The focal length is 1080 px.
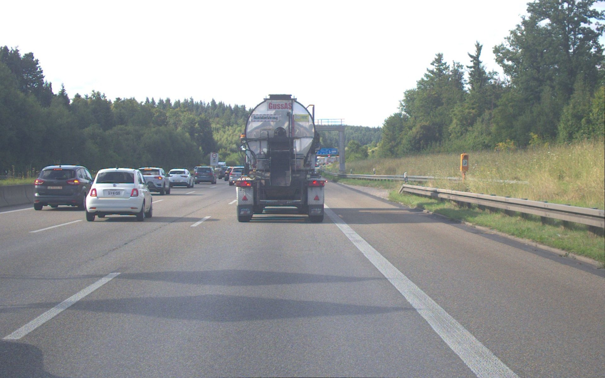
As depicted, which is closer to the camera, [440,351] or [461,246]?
[440,351]

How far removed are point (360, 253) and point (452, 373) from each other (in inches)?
438

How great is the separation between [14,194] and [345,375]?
3570 centimetres

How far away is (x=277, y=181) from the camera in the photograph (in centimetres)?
2951

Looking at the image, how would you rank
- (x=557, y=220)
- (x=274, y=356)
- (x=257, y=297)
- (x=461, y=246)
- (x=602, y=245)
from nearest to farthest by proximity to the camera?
1. (x=274, y=356)
2. (x=257, y=297)
3. (x=602, y=245)
4. (x=461, y=246)
5. (x=557, y=220)

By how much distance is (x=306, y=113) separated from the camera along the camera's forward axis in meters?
30.1

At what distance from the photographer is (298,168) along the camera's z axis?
97.9ft

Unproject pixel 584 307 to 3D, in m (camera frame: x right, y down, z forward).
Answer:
(3.12, 1.33, 11.86)

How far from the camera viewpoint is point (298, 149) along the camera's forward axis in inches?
1178

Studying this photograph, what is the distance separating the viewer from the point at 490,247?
2080 centimetres

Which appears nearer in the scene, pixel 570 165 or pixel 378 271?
pixel 378 271

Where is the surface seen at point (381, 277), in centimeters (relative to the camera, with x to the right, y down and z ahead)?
(111, 126, 1488)

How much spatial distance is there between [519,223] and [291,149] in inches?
283

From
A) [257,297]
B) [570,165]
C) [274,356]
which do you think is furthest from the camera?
[570,165]

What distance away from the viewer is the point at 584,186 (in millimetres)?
34739

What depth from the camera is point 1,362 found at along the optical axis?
8.45 m

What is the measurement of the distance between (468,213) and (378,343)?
23.5 meters

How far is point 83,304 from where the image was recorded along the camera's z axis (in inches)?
475

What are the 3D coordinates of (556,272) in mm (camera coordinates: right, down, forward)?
(3717, 1267, 15670)

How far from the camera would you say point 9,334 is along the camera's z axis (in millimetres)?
9861

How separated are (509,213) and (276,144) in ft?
21.8

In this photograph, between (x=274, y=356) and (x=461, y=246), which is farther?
(x=461, y=246)

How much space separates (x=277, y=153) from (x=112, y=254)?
1167cm
